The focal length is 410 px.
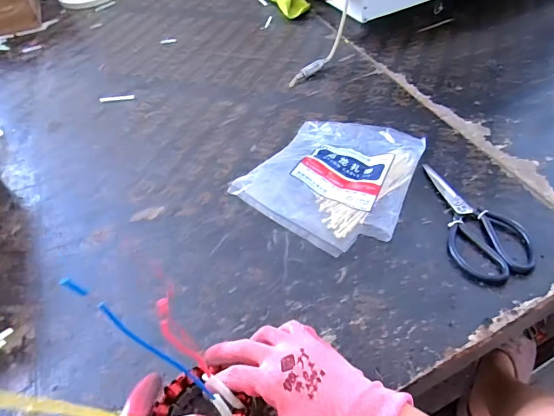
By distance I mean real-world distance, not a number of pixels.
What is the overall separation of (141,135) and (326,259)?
0.419 meters

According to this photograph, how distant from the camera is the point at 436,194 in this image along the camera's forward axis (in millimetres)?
538

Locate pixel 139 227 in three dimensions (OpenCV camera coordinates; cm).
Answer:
(-18.1, 2.4, 58.7)

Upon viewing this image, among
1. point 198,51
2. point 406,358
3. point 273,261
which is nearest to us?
point 406,358

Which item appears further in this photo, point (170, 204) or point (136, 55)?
point (136, 55)

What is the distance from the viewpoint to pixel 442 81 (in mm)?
723

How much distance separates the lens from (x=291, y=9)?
977 millimetres

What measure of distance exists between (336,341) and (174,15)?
975mm

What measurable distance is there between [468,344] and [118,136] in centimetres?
63.2

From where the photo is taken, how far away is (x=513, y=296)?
1.386 ft

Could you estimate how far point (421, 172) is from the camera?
56.6 centimetres

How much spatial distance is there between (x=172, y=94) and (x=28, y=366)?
51.8 cm

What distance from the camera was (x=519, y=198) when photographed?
50.7 centimetres

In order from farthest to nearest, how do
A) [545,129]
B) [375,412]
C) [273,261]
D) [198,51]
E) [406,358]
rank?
[198,51], [545,129], [273,261], [406,358], [375,412]

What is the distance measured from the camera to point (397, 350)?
40.9cm

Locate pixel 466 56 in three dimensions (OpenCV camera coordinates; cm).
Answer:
(38.0, -30.2, 75.9)

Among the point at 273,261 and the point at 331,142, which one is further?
the point at 331,142

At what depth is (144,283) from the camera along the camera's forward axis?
52.2cm

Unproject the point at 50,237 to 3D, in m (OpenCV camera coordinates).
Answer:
(-0.298, 0.037, 0.601)

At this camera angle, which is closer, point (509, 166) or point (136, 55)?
point (509, 166)

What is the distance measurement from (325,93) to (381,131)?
0.551ft

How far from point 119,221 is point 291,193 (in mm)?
246

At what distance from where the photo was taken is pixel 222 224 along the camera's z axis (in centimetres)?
56.6
